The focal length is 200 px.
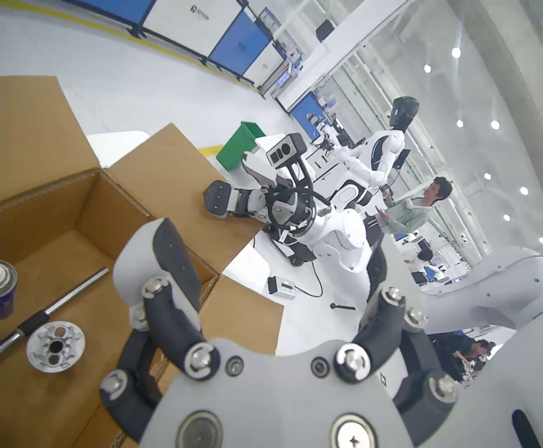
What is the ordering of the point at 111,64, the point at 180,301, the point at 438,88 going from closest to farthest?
the point at 180,301, the point at 111,64, the point at 438,88

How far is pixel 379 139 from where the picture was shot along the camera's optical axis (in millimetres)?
1513

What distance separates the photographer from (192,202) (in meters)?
0.322

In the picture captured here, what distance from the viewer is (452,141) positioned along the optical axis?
4.628 m

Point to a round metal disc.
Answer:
(55,346)

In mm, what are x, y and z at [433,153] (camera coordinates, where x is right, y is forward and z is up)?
(3909, 4894, 1750)

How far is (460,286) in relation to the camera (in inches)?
14.12

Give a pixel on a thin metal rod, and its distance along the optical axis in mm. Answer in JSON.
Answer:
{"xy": [63, 298], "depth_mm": 271}

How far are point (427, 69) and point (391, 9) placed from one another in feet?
4.749

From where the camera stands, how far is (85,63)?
1440 mm

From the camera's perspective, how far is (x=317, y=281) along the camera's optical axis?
7.308 feet

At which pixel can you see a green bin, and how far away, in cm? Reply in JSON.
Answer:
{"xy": [238, 146], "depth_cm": 188.8}

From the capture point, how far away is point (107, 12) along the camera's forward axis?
1734 millimetres

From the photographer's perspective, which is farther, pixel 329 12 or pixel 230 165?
pixel 329 12

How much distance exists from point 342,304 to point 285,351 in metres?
1.130

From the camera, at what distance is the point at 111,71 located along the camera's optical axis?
1610 mm

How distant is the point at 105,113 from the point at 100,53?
0.883 m

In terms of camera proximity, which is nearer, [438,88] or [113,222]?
[113,222]

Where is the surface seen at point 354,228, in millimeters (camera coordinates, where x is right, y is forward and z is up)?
(137, 360, -7)

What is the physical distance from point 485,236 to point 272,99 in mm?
6620
